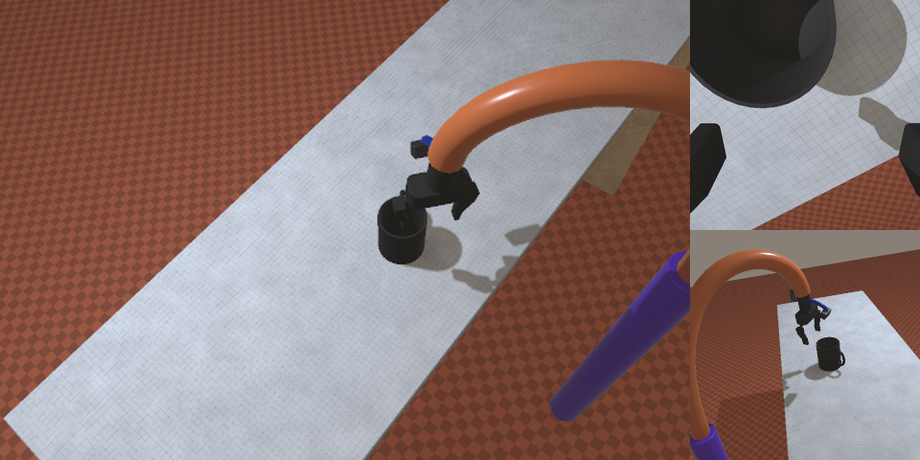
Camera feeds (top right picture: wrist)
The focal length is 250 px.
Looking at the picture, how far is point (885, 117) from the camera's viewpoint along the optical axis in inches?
10.31

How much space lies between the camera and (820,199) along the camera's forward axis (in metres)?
1.558

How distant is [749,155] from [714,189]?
79 millimetres

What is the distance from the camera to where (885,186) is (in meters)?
1.465

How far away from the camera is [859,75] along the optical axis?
244 mm

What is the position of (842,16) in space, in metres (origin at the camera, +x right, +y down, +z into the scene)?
(0.034, -0.088, 0.221)

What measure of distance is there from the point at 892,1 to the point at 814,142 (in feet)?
0.531

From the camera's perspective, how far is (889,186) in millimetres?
1460

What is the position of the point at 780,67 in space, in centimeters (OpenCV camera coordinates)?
(-2.2, -4.2, 22.4)

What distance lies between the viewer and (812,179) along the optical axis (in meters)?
0.310

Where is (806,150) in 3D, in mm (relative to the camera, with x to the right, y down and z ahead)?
(1, 41, 291)

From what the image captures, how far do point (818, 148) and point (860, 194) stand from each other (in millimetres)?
1337

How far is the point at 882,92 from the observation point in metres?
0.250

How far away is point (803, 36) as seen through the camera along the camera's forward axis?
8.99 inches

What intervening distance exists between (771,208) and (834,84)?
0.194 meters

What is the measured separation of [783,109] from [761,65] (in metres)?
0.064

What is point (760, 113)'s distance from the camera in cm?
27.4
